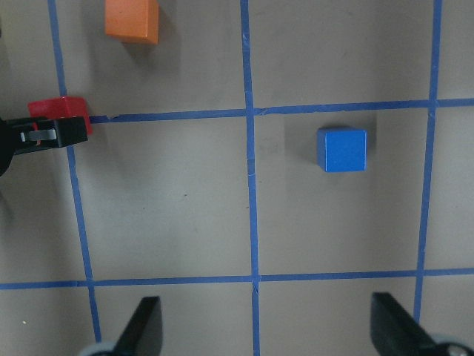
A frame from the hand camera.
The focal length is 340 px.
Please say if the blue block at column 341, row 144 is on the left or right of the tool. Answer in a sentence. The blue block at column 341, row 144 lies to the gripper's right.
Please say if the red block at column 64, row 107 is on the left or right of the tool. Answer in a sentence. The red block at column 64, row 107 lies to the gripper's left.
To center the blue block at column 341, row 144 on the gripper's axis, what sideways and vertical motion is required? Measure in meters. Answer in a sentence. To line the gripper up with the blue block at column 341, row 144 in its own frame, it should move 0.109 m to the right and 0.072 m up.
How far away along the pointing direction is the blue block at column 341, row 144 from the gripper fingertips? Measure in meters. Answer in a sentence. The remaining forward travel before the fingers are even with the blue block at column 341, row 144 is 0.259 m.
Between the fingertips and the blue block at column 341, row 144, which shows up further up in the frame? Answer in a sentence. The blue block at column 341, row 144 is further up in the frame.
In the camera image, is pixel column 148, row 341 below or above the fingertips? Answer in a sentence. In the camera image, pixel column 148, row 341 is below the fingertips.
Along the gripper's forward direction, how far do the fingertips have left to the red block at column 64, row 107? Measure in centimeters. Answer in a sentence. Depth-wise, along the approach, the red block at column 64, row 107 lies in front of the fingers by 25.8 cm.
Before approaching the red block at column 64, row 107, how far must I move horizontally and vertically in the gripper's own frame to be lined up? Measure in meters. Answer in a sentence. In the gripper's own frame, pointing the fingers straight at the red block at column 64, row 107 calls for a shift of 0.220 m to the left and 0.117 m up.
